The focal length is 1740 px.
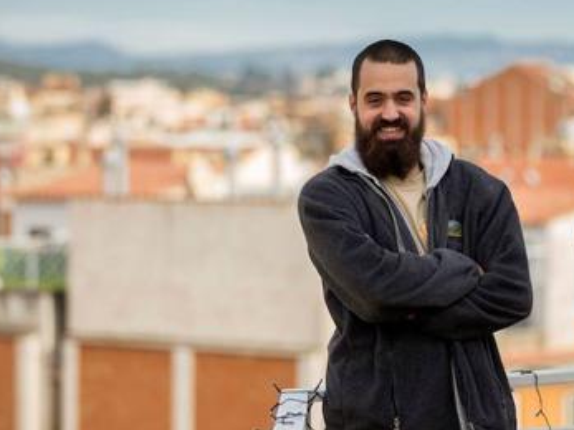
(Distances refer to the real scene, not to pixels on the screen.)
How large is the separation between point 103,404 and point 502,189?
25199mm

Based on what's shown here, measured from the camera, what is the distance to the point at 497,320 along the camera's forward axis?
3.71m

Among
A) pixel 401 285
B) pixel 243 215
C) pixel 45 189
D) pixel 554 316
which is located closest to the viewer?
pixel 401 285

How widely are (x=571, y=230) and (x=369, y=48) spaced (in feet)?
119

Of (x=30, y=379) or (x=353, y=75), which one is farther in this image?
(x=30, y=379)

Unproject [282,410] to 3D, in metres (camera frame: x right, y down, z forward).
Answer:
(-0.01, 0.43, 3.82)

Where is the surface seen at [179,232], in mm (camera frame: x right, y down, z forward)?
(-1713, 276, 27850)

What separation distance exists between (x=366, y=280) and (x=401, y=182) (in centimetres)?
29

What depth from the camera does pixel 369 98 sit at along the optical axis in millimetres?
3725

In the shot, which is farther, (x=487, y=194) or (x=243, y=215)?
(x=243, y=215)

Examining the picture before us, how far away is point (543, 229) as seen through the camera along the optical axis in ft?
126

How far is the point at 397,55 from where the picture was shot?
12.2 feet

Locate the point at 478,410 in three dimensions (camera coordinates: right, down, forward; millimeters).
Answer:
(403, 412, 3641)

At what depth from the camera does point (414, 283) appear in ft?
11.8

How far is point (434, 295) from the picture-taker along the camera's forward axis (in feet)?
11.9

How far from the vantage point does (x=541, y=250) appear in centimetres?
3422

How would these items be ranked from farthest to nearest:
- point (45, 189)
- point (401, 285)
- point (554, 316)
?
point (45, 189), point (554, 316), point (401, 285)

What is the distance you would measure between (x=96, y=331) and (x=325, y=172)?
82.9 feet

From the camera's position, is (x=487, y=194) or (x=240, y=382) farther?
(x=240, y=382)

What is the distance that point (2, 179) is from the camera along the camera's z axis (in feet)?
197

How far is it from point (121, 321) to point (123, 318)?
0.07 metres

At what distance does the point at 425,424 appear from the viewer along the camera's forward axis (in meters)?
3.62

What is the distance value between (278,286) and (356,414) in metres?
23.5
